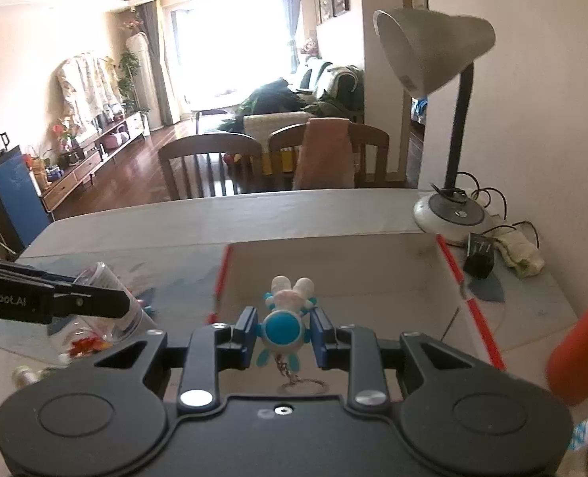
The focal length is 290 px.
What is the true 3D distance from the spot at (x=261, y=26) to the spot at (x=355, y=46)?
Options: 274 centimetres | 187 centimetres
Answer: 274 centimetres
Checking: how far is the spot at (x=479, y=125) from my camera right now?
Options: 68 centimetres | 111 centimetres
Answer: 68 centimetres
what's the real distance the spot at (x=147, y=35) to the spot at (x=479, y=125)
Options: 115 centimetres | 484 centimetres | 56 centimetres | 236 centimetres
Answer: 484 centimetres
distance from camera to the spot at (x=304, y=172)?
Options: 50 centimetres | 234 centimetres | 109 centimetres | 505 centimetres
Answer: 109 centimetres
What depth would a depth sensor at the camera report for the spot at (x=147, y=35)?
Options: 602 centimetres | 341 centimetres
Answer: 341 centimetres
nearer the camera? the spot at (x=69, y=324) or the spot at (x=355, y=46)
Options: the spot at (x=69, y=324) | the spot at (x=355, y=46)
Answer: the spot at (x=69, y=324)
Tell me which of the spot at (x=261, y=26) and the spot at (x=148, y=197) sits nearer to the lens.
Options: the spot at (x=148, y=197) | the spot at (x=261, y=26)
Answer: the spot at (x=148, y=197)
